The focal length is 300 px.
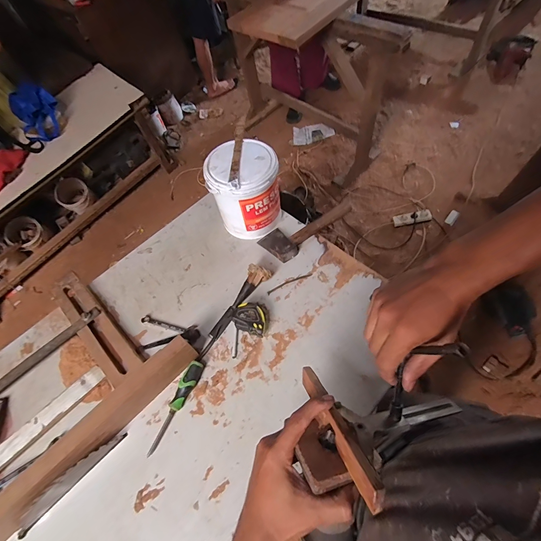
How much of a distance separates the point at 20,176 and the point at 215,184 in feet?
4.630

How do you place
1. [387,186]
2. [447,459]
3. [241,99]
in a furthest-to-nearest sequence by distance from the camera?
[241,99]
[387,186]
[447,459]

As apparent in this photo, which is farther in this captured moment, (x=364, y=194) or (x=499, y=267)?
(x=364, y=194)

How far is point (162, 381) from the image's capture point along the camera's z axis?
64.1 centimetres

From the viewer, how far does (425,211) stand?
1591 mm

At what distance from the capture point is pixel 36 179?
152.6cm

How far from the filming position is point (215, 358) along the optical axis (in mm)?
696

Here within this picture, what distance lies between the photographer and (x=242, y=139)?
77.4 centimetres

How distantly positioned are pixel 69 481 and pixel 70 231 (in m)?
1.679

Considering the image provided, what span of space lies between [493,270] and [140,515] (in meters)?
0.688

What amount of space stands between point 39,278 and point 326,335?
6.251ft

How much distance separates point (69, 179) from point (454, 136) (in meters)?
2.404

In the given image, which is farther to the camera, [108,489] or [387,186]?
[387,186]

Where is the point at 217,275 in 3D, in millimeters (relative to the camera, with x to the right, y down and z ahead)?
(-143, 14, 809)

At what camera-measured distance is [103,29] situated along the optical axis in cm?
177.8

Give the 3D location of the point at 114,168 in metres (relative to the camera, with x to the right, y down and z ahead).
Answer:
(-1.003, -0.656, 1.932)

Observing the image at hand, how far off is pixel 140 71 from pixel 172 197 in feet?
3.020

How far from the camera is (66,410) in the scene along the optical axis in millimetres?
655

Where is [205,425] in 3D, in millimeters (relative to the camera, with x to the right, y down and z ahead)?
(-134, 316, 623)

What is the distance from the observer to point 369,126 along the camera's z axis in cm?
161.6

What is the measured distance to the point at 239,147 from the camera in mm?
753

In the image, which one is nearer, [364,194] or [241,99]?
[364,194]

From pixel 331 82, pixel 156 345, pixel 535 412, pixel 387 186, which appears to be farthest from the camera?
pixel 331 82
